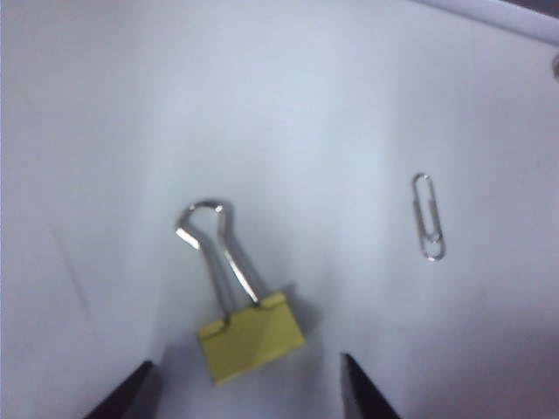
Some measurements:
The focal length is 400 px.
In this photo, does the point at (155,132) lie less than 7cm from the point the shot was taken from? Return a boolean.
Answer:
false
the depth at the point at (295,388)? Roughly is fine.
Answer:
11cm
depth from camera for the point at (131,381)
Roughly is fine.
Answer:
9cm
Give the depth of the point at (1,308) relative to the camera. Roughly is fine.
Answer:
10cm
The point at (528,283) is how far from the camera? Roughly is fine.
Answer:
13cm
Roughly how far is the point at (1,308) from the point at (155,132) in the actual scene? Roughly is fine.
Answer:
6cm
